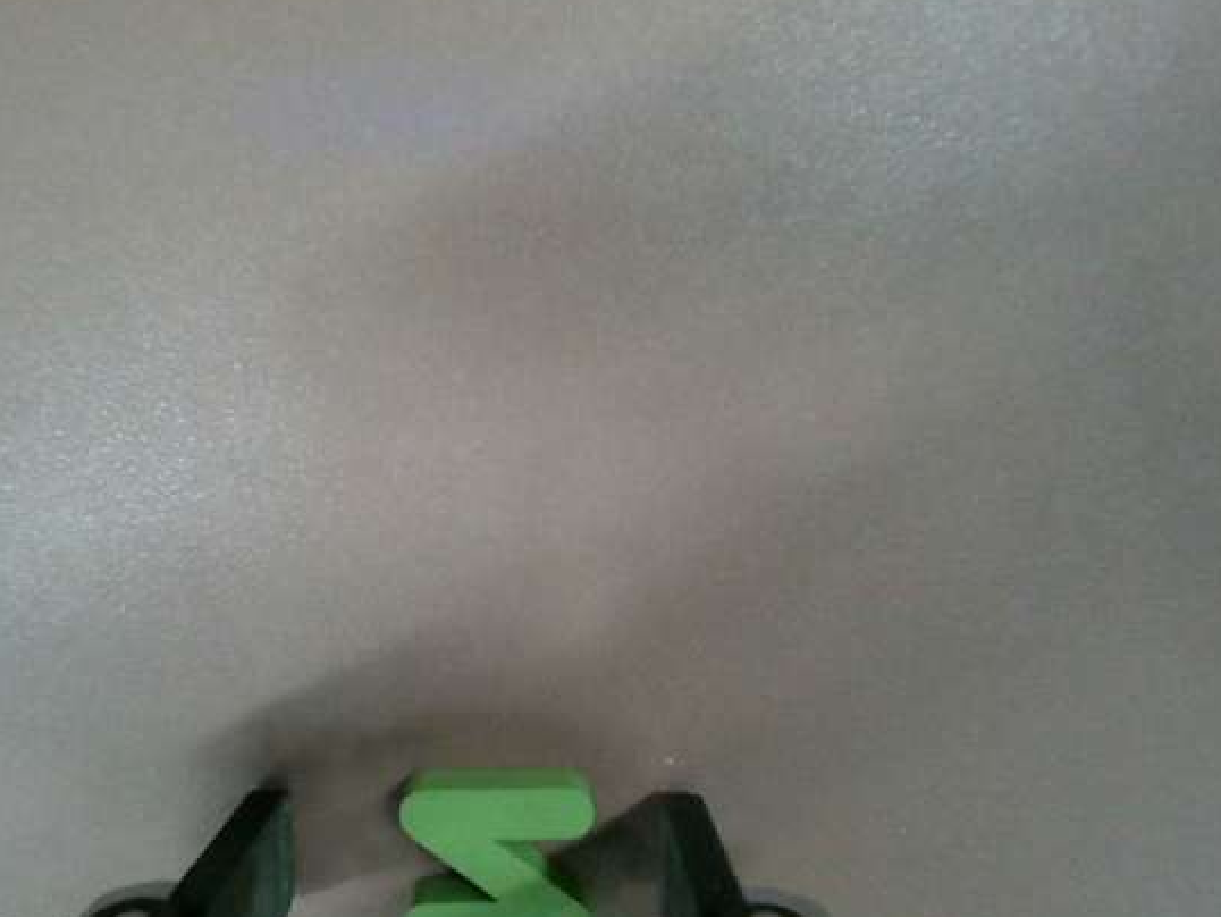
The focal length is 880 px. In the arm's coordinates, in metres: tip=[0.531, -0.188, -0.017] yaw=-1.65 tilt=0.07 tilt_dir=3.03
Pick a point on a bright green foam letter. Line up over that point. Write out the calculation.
Bright green foam letter: pixel (475, 818)
Going straight down, the gripper lands at: (476, 855)
Offset right in the picture ≈ 0.002 m
Offset up in the picture ≈ 0.017 m
Picture right, in the arm's axes = (cos(yaw), sin(yaw)) = (cos(-1.65), sin(-1.65)) = (-0.079, -0.997)
Picture up, in the arm's axes = (-sin(yaw), cos(yaw)) = (0.997, -0.079)
Move = offset right * picture right + offset up * picture up = 0.002 * (-0.079, -0.997) + 0.017 * (0.997, -0.079) = (0.017, -0.003) m
New position = tip + move = (0.531, -0.188) + (0.017, -0.003) = (0.548, -0.191) m
Distance to move = sqrt(0.017^2 + (-0.003)^2) = 0.017 m
Lined up already (within 0.02 m)? 0.017 < 0.02, so yes
